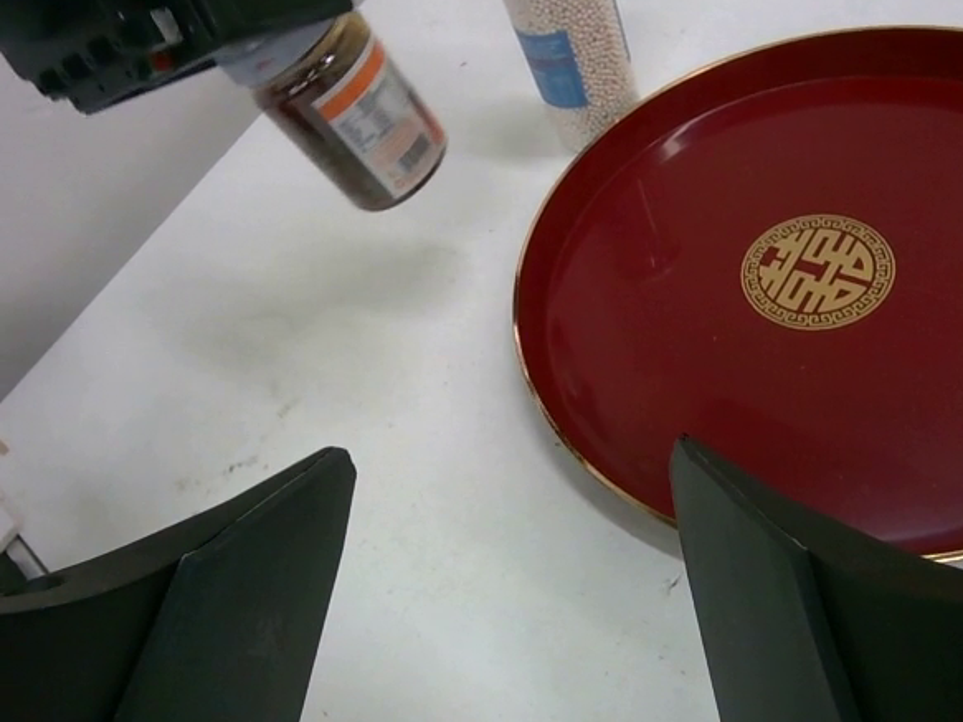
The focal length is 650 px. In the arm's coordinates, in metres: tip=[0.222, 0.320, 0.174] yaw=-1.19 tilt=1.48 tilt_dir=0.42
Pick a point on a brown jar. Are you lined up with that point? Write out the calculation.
Brown jar: pixel (324, 80)
Where the gripper would land, going straight down: (652, 616)
Offset right in the picture ≈ -0.082 m
Offset up in the picture ≈ 0.185 m
Picture right, in the arm's axes = (cos(yaw), sin(yaw)) = (cos(-1.19), sin(-1.19)) = (0.372, -0.928)
Picture up, in the arm's axes = (-sin(yaw), cos(yaw)) = (0.928, 0.372)
Move = offset right × picture right + offset up × picture up = -0.082 × (0.372, -0.928) + 0.185 × (0.928, 0.372) = (0.141, 0.145) m
Goal = tip + move = (0.222, 0.320) + (0.141, 0.145) = (0.363, 0.465) m
Distance to move = √(0.141² + 0.145²) = 0.202 m
Lined up (within 0.02 m)? 0.202 ≥ 0.02, so no
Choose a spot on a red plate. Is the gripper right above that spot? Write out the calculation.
Red plate: pixel (795, 268)
Where the gripper would land, going straight down: (652, 616)
Offset right in the picture ≈ 0.091 m
Offset up in the picture ≈ 0.157 m
Picture right, in the arm's axes = (cos(yaw), sin(yaw)) = (cos(-1.19), sin(-1.19)) = (0.372, -0.928)
Picture up, in the arm's axes = (-sin(yaw), cos(yaw)) = (0.928, 0.372)
Move = offset right × picture right + offset up × picture up = 0.091 × (0.372, -0.928) + 0.157 × (0.928, 0.372) = (0.180, -0.026) m
Goal = tip + move = (0.222, 0.320) + (0.180, -0.026) = (0.402, 0.294) m
Distance to move = √(0.180² + (-0.026)²) = 0.182 m
Lined up (within 0.02 m)? 0.182 ≥ 0.02, so no
